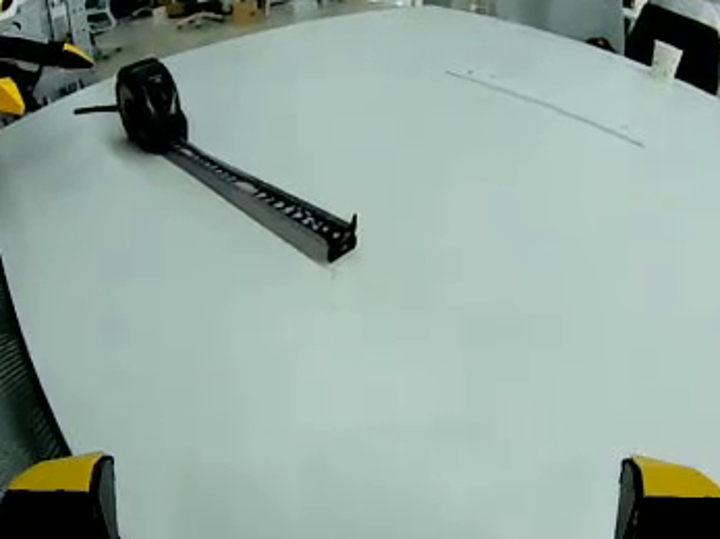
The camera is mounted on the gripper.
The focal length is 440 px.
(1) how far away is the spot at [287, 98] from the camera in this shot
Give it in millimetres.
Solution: 436 mm
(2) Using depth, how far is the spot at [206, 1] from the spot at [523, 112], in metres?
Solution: 4.380 m
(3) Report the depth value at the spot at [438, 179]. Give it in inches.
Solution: 12.8 in
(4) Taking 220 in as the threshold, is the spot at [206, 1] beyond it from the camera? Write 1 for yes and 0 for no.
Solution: 0
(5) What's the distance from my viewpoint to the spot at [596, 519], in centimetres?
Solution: 14.7 cm
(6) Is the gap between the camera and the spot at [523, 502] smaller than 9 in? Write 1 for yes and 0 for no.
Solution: 1
